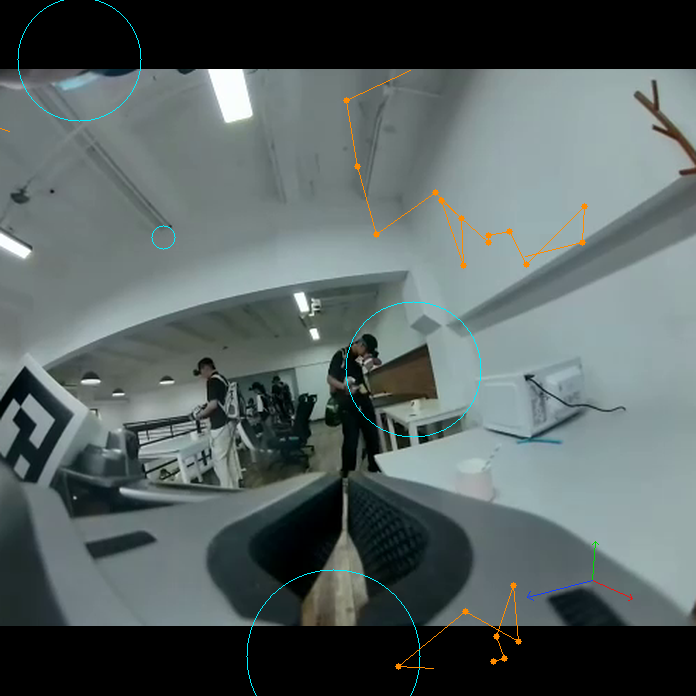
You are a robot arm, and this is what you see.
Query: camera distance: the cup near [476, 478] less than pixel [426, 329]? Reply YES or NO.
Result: YES
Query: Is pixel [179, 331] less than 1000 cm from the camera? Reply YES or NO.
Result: YES
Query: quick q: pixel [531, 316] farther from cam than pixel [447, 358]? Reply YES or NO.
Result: NO
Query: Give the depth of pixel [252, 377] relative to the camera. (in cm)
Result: Around 502 cm
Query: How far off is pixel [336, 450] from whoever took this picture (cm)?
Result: Around 343 cm
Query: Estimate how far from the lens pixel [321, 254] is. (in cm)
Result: Around 208 cm
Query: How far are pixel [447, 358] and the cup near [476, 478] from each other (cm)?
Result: Around 167 cm
